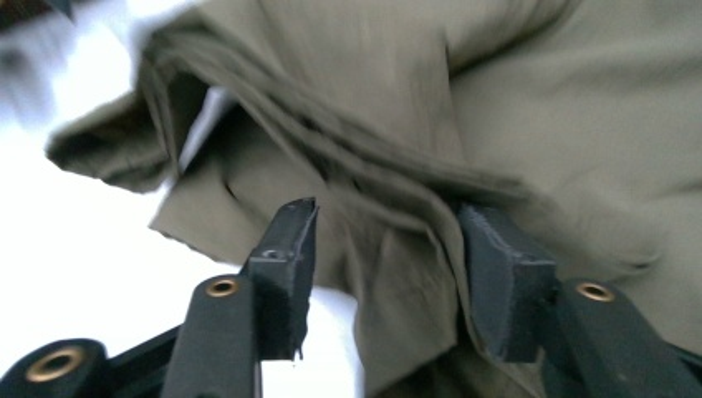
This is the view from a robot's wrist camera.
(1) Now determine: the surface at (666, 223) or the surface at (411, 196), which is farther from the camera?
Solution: The surface at (666, 223).
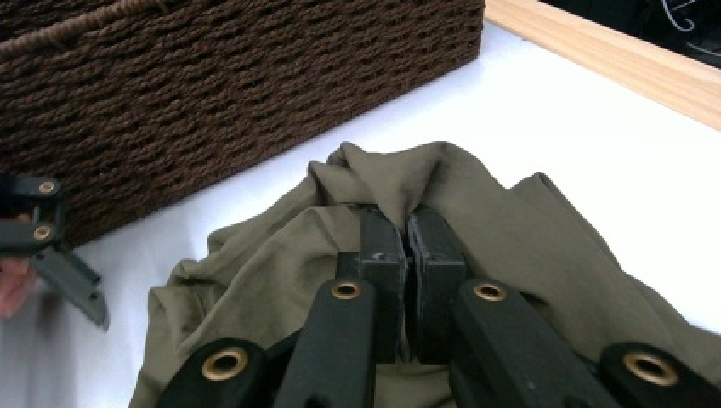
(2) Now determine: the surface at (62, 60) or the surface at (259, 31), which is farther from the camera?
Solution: The surface at (259, 31).
